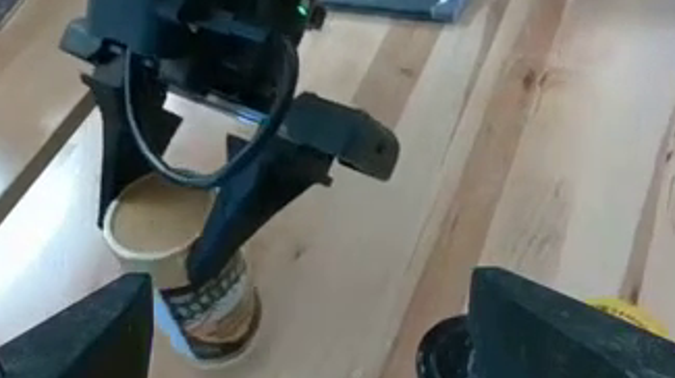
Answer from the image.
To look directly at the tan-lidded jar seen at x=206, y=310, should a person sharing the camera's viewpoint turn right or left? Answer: left
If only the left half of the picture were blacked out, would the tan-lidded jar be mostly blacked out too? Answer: yes
